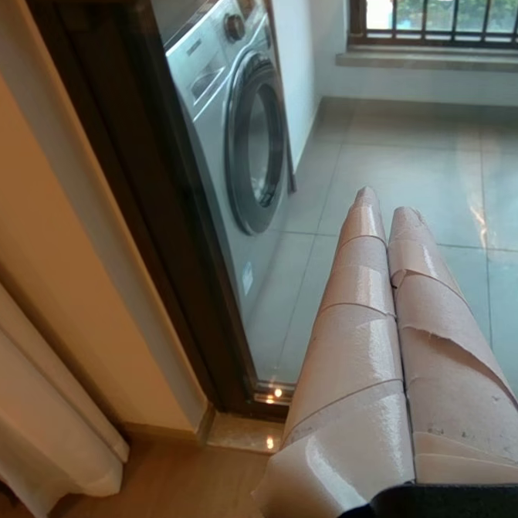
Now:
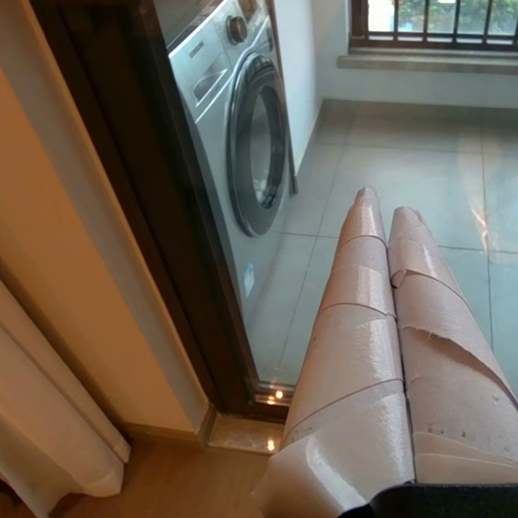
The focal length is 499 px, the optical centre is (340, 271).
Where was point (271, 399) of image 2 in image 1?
[270, 398]
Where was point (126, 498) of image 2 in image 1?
[125, 498]
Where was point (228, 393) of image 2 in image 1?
[227, 392]
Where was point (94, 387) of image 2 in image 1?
[92, 387]
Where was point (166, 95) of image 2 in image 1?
[163, 93]
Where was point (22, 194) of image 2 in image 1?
[18, 194]
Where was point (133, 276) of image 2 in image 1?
[131, 276]
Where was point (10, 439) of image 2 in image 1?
[8, 440]
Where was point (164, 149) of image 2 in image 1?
[161, 148]
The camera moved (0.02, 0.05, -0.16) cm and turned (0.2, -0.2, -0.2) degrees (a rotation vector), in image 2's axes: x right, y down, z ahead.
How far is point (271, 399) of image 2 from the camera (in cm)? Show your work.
Match in image 1: (270, 398)
Lens distortion: small
With the camera's turn undone = (270, 398) rotated by (-0.2, 0.2, 0.2) degrees = (271, 400)
Parallax in y = 400 − 399 = 1 px, too small to triangulate
Depth ≈ 123.0 cm
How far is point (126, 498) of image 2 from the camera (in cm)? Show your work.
Match in image 1: (125, 498)
Lens distortion: small
With the camera's turn undone = (125, 498) rotated by (-0.2, 0.2, 0.2) degrees = (126, 499)
Parallax in y = 499 − 498 = 1 px, too small to triangulate
Depth ≈ 116.4 cm
